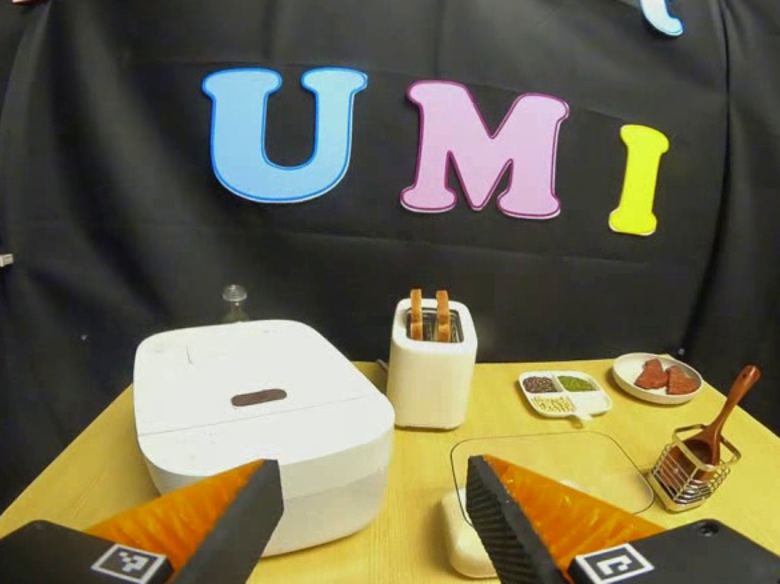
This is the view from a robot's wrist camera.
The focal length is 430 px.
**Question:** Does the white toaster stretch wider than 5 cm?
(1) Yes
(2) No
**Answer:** (1)

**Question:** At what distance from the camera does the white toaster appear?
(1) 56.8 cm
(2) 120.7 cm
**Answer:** (1)

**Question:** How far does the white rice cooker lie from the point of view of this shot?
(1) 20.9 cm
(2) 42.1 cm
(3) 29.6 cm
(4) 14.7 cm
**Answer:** (3)

